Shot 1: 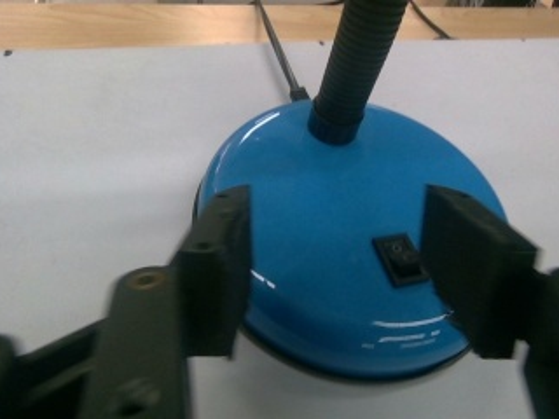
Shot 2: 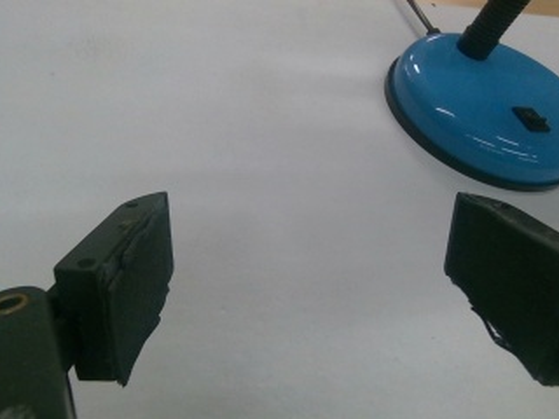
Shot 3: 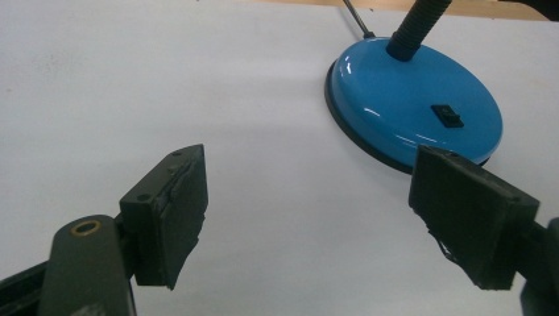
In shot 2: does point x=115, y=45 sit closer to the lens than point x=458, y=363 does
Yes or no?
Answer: no
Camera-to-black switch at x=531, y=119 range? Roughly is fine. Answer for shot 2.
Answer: 234 mm
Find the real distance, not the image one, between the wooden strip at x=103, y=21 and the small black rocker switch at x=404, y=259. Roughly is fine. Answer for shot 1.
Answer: 283 mm
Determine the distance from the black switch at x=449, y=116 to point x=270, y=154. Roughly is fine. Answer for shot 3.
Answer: 127 mm
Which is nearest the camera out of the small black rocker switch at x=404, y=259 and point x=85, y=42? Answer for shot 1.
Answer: the small black rocker switch at x=404, y=259
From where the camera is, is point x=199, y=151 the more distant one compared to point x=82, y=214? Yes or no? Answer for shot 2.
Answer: yes
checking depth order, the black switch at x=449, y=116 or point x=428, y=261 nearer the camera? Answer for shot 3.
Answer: point x=428, y=261
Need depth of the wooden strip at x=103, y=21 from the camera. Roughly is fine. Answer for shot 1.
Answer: 290 mm
